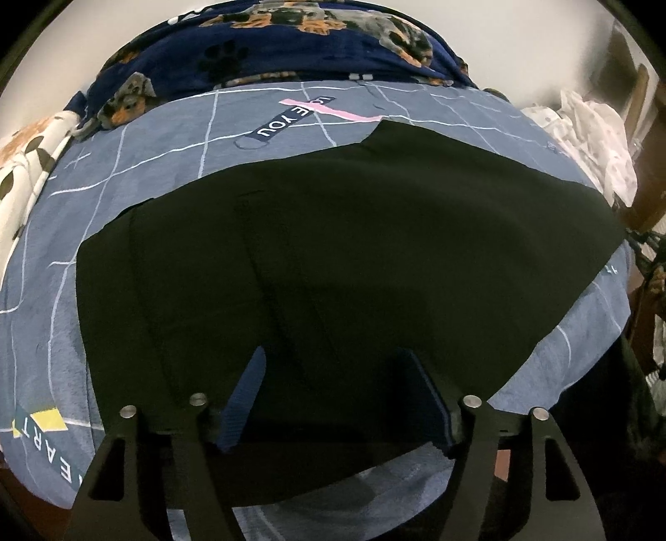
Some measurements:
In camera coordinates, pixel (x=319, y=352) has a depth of 113 mm.
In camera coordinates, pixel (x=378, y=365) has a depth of 115 mm.
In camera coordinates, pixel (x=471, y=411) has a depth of 64 mm.
